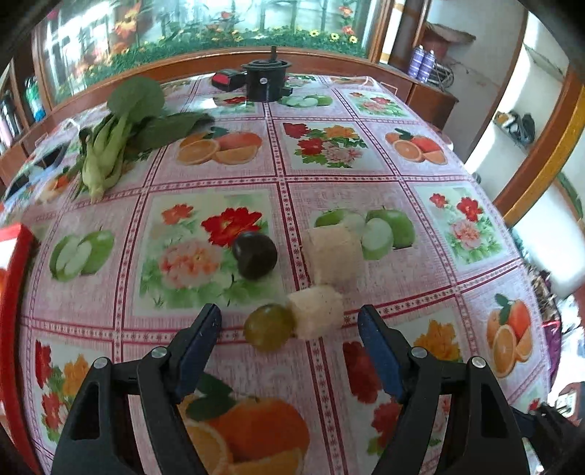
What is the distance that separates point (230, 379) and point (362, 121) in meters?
0.32

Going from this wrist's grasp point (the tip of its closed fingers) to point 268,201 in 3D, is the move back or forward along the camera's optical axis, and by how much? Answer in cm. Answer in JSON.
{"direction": "forward", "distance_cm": 4.1}

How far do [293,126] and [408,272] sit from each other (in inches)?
7.99

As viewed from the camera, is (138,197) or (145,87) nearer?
(138,197)

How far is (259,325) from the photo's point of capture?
0.10m

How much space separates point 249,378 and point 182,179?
6.47 inches

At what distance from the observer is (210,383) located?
0.326 feet

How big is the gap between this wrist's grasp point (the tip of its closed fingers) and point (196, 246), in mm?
72

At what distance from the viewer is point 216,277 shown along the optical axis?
0.13 m

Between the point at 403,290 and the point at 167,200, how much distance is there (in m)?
0.19

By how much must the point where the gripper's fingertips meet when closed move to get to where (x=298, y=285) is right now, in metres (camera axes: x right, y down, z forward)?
(0.005, -0.011, 0.006)

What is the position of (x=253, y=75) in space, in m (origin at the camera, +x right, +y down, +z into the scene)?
(-0.052, -0.243, 0.248)

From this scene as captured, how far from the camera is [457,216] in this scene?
18.2 cm

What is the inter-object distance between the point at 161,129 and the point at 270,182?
0.15 meters

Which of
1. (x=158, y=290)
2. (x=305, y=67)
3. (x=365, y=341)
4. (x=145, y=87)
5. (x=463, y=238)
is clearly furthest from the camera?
(x=305, y=67)

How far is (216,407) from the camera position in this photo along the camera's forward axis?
0.304 feet

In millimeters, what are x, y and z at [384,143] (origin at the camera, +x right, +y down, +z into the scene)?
(115, -126, 236)

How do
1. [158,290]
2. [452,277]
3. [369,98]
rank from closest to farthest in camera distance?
[158,290] → [452,277] → [369,98]

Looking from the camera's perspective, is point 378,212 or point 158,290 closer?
point 158,290

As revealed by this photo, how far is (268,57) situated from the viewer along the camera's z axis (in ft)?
2.47

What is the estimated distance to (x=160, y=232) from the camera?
14.4cm

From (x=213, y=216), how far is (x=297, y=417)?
0.467 ft

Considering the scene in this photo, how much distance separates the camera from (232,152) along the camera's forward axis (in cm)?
20.1

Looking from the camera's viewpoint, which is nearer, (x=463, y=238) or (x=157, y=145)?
(x=463, y=238)

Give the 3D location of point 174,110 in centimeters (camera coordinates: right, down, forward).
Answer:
(-17.2, -20.4, 25.9)

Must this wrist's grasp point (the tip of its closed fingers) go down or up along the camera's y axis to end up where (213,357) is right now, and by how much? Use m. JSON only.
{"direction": "down", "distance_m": 0.026}

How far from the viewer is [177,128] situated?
0.20m
